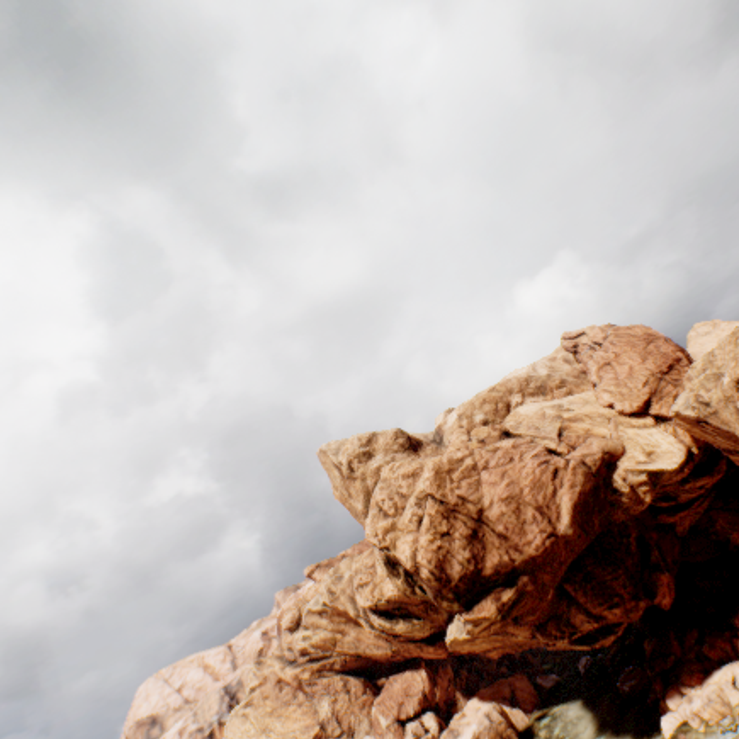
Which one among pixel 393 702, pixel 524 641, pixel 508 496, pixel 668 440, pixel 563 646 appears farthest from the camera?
pixel 393 702

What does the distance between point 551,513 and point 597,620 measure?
46.8ft

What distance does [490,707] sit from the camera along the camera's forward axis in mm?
74017

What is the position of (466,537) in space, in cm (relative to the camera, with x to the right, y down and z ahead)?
(920, 1548, 5082)

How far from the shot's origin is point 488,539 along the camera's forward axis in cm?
5067

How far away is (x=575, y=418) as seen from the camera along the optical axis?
58439mm

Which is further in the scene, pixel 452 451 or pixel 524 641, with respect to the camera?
pixel 524 641

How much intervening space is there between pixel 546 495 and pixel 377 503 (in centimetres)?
1719

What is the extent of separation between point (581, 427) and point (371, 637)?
46.7 m

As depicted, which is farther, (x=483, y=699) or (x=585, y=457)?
(x=483, y=699)

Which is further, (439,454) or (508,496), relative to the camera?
(439,454)

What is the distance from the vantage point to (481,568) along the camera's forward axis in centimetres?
5011

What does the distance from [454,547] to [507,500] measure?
6.54 metres

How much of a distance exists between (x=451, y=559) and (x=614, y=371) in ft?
94.5

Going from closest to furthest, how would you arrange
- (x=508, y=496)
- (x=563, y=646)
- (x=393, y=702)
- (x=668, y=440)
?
(x=508, y=496)
(x=668, y=440)
(x=563, y=646)
(x=393, y=702)

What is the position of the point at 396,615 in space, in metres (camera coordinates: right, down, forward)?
(3.95, 31.90, 72.93)

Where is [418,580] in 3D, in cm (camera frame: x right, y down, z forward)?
(521, 2091, 5550)

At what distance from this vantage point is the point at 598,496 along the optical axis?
52332 mm

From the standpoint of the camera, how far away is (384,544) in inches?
2150

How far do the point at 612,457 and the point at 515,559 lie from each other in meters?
14.7

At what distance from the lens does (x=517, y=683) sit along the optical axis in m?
79.8

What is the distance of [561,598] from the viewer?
2235 inches

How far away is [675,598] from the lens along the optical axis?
6452cm
